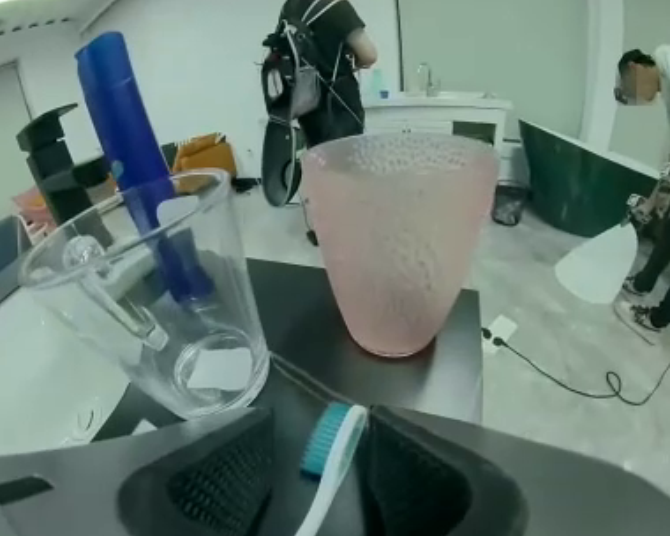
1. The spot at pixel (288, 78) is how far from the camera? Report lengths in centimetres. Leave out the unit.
104.0
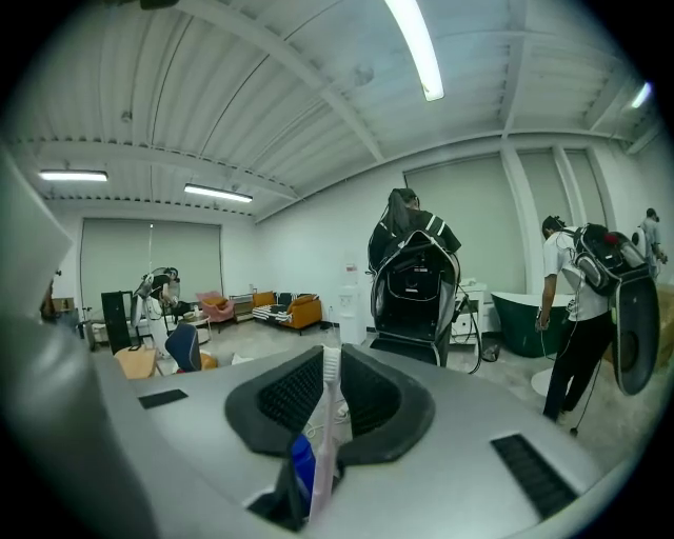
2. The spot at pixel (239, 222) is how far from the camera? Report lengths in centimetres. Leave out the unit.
406.8
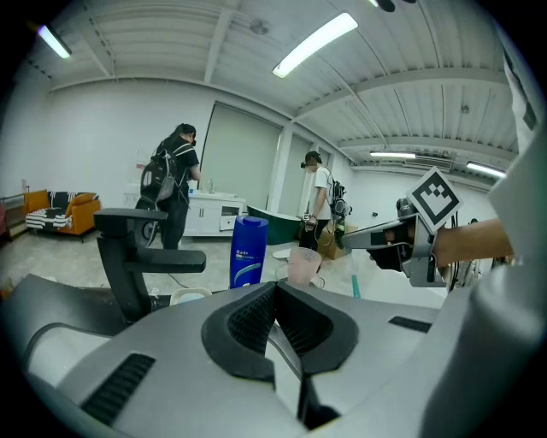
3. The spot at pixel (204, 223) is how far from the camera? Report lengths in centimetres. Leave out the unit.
181.3
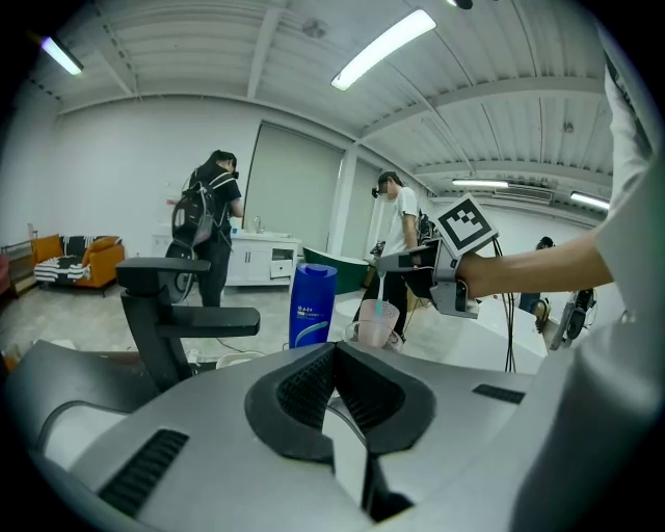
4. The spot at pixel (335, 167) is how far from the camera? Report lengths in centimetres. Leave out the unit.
268.3
